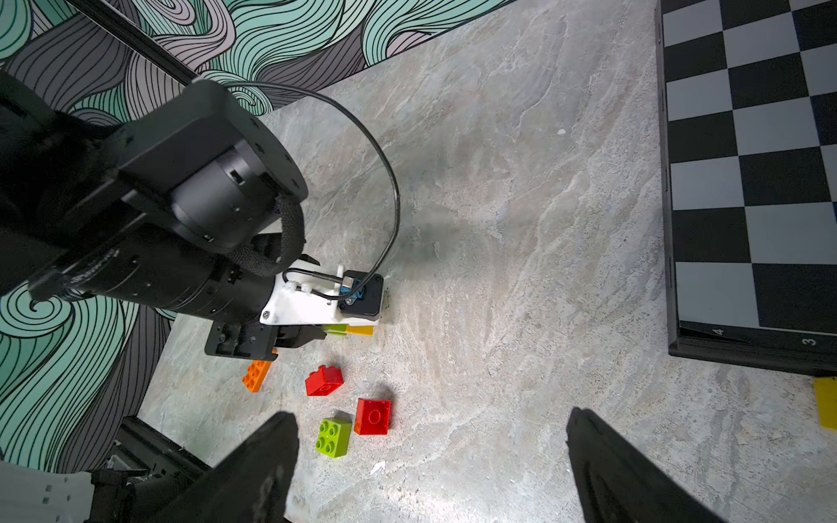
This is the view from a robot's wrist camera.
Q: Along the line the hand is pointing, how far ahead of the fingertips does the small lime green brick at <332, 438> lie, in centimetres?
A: 15.0 cm
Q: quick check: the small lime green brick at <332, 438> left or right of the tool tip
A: left
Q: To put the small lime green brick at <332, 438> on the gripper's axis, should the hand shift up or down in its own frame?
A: down
